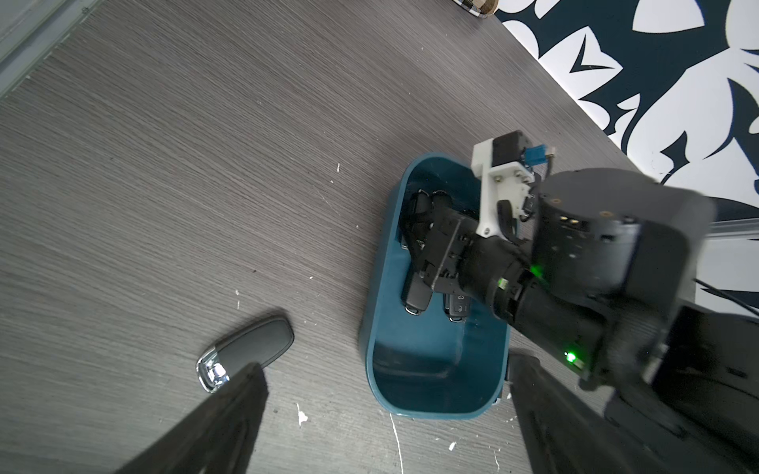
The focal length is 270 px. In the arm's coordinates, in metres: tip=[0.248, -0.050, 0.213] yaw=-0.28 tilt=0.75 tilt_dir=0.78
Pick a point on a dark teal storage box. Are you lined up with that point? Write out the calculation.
Dark teal storage box: at (436, 362)
Spot straight below the gripper: (305, 313)
Error right in the image ≈ 0.156 m
Error up in the image ≈ -0.062 m
Image right, in the arm's axes = (cos(yaw), sin(yaw)) = (cos(-0.28), sin(-0.28)) = (0.961, -0.276)
Image up, in the arm's axes = (-sin(yaw), cos(yaw)) = (0.276, 0.961)
Move = error right * image right + error up * image up = 0.156 * (0.961, -0.276) + (-0.062) * (0.276, 0.961) = (0.133, -0.103) m
New position = tip + move = (0.248, -0.050) + (0.133, -0.103) = (0.381, -0.153) m
Length of the move = sqrt(0.133^2 + (-0.103)^2) = 0.168 m
Lined up (within 0.02 m)? 0.168 >= 0.02, so no
